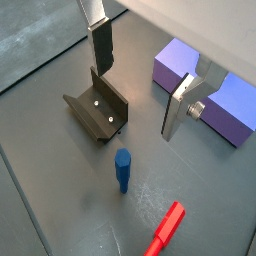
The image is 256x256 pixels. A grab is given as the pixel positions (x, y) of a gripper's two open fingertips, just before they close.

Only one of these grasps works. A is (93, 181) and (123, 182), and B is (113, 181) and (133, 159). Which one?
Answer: B

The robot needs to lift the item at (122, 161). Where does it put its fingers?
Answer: [[108, 170], [137, 169]]

